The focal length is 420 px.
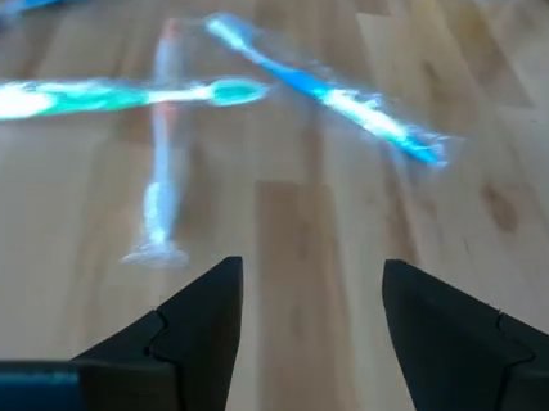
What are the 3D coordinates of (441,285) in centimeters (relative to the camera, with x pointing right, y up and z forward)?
(3.5, -1.7, 8.7)

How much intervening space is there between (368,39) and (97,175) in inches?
9.61

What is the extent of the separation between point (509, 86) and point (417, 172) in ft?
0.485

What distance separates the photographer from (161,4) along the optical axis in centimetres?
32.1

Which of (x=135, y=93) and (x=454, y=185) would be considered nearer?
(x=135, y=93)

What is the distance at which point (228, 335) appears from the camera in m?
0.087

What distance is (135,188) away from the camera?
223 millimetres

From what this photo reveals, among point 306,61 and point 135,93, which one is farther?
point 306,61

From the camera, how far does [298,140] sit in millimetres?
265

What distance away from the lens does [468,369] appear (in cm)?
6.6

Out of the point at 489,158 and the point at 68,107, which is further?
the point at 489,158

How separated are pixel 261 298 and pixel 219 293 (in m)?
0.119

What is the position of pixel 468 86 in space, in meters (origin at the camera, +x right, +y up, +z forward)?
(0.155, 0.095, 0.331)

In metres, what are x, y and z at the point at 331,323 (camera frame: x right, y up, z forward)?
(0.027, -0.056, 0.199)

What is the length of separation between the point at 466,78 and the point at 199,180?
239 mm

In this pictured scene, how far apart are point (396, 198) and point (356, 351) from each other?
9.9cm

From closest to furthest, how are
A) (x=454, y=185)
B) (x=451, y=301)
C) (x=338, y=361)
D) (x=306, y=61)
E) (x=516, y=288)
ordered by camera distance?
(x=451, y=301) < (x=338, y=361) < (x=516, y=288) < (x=454, y=185) < (x=306, y=61)

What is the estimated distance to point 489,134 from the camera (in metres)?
0.301

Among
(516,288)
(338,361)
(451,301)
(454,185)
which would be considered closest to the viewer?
(451,301)

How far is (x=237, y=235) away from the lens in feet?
0.713

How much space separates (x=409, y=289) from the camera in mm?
87

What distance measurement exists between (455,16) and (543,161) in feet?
0.591

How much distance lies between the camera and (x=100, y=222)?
8.19 inches
